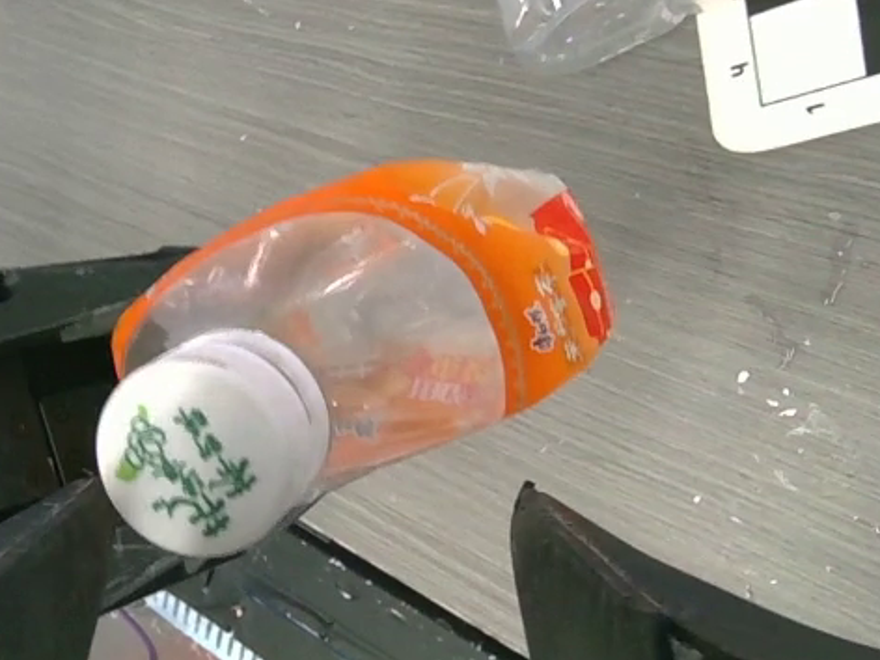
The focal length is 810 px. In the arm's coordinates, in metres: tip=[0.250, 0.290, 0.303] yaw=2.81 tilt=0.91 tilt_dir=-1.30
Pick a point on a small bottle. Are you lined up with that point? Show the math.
Small bottle: at (386, 312)
Where the gripper would land if lowered straight down: (306, 503)
Offset right in the image ≈ 0.008 m
Offset up in the image ≈ 0.035 m
Image right, in the arm's axes = (cos(yaw), sin(yaw)) = (cos(2.81), sin(2.81)) = (-0.946, 0.326)
Image up, in the arm's axes = (-sin(yaw), cos(yaw)) = (-0.326, -0.946)
Move = offset right · image right + offset up · image up = 0.008 · (-0.946, 0.326) + 0.035 · (-0.326, -0.946) = (-0.019, -0.031) m
Goal = tip + move = (0.250, 0.290) + (-0.019, -0.031) = (0.231, 0.259) m
Distance to move = √((-0.019)² + (-0.031)²) = 0.036 m
Lined up (within 0.02 m)? 0.036 ≥ 0.02, so no
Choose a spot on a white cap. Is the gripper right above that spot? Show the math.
White cap: at (211, 439)
Where the gripper would land if lowered straight down: (306, 503)
Offset right in the image ≈ 0.010 m, after correcting for the viewing angle (in raw pixels, the point is left of the landing spot)
Offset up in the image ≈ 0.019 m
Image right, in the arm's axes = (cos(yaw), sin(yaw)) = (cos(2.81), sin(2.81)) = (-0.946, 0.326)
Image up, in the arm's axes = (-sin(yaw), cos(yaw)) = (-0.326, -0.946)
Move = offset right · image right + offset up · image up = 0.010 · (-0.946, 0.326) + 0.019 · (-0.326, -0.946) = (-0.016, -0.015) m
Goal = tip + move = (0.250, 0.290) + (-0.016, -0.015) = (0.234, 0.275) m
Distance to move = √((-0.016)² + (-0.015)²) = 0.022 m
Lined up (within 0.02 m)? 0.022 ≥ 0.02, so no
